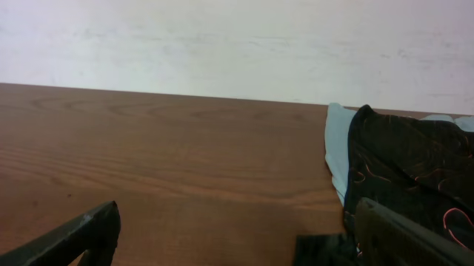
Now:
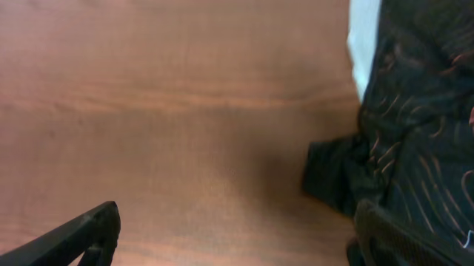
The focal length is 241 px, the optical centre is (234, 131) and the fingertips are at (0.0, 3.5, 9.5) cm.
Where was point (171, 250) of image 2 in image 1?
out of view
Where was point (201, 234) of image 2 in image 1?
out of view
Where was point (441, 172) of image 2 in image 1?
out of view
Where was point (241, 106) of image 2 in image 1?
[230, 199]
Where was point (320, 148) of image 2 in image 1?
[307, 241]
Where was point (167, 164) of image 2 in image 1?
[148, 243]
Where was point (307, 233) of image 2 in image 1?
out of view
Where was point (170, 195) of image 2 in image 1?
out of view
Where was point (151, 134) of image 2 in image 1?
[139, 213]
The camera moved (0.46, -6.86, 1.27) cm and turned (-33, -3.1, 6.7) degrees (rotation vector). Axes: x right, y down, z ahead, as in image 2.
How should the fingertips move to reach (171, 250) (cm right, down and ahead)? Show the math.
Match in image 1: out of view, so can't triangulate
Estimated depth ≈ 23.9 cm
Right of the camera = (x − centre x) × depth / focal length = (171 − 234) × 23.9 / 241 = -6.2 cm
Down from the camera = (y − centre y) × depth / focal length = (250 − 131) × 23.9 / 241 = 11.8 cm
Offset = (right, down, depth) − fingertips = (-6.2, 11.8, 23.9) − (0.0, 3.5, 9.5) = (-6.2, 8.3, 14.4) cm
Would closing now pinch that exact spot? no
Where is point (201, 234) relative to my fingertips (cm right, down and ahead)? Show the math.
Match in image 1: out of view, so can't triangulate
Estimated depth ≈ 24.3 cm
Right of the camera = (x − centre x) × depth / focal length = (201 − 234) × 24.3 / 241 = -3.3 cm
Down from the camera = (y − centre y) × depth / focal length = (234 − 131) × 24.3 / 241 = 10.4 cm
Offset = (right, down, depth) − fingertips = (-3.3, 10.4, 24.3) − (0.0, 3.5, 9.5) = (-3.3, 6.9, 14.8) cm
Would closing now pinch that exact spot? no
